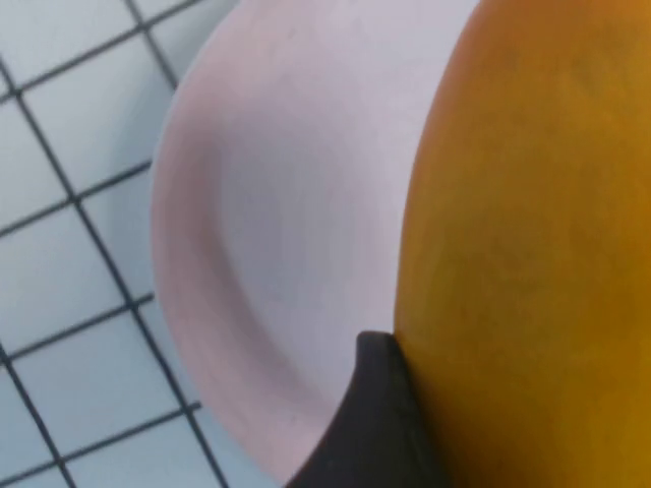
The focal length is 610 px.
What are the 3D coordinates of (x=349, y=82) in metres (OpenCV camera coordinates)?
(0.008, -0.052, 0.188)

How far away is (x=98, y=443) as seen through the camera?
0.689 ft

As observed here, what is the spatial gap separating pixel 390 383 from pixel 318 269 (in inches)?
4.14

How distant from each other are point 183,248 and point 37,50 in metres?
0.082

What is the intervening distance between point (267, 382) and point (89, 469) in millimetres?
71

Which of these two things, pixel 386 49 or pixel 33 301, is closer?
pixel 386 49

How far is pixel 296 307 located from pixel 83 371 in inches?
3.00

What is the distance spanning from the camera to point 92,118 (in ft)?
0.658

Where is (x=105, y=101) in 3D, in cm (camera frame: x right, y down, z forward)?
(-7.0, -4.9, 19.9)

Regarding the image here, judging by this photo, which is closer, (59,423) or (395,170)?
(395,170)

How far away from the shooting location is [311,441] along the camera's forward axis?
198mm

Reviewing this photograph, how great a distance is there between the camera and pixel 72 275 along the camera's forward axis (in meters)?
0.206

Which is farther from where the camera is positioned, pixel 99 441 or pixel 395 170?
pixel 99 441

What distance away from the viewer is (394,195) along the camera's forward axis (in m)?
0.190

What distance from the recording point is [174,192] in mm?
188

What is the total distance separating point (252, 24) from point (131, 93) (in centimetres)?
4.8

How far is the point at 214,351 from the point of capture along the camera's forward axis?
0.648 feet

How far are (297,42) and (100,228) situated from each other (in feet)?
0.288

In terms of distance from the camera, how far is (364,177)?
0.625ft

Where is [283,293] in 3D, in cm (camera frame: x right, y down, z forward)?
(-1.2, 1.3, 19.7)

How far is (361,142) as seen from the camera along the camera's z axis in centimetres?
19.0
